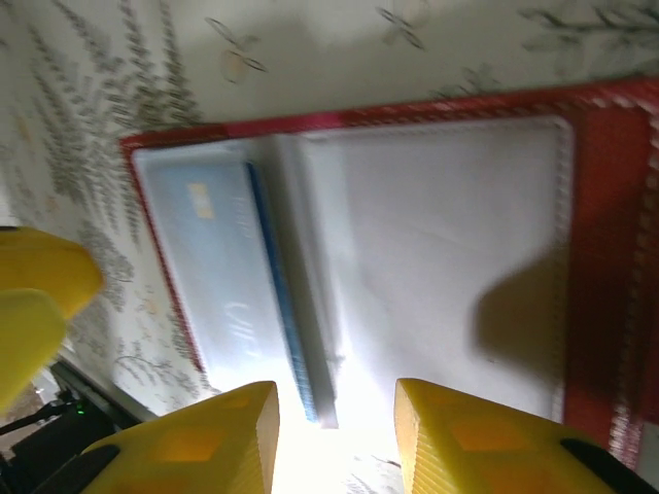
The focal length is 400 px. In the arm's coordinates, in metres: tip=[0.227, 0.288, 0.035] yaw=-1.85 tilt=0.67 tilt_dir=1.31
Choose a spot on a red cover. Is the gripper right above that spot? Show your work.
Red cover: pixel (612, 359)
Going straight down, the gripper lands at: (379, 357)
Offset right in the image ≈ 0.047 m
Offset up in the image ≈ 0.021 m
Image right, in the arm's axes = (cos(yaw), sin(yaw)) = (cos(-1.85), sin(-1.85)) = (-0.276, -0.961)
Image up, in the arm's axes = (-sin(yaw), cos(yaw)) = (0.961, -0.276)
Move = offset right × image right + offset up × image up = 0.047 × (-0.276, -0.961) + 0.021 × (0.961, -0.276) = (0.007, -0.051) m
New position = tip + move = (0.227, 0.288) + (0.007, -0.051) = (0.234, 0.237) m
Length of the move = √(0.007² + (-0.051)²) = 0.051 m
Lined up (within 0.02 m)? 0.051 ≥ 0.02, so no
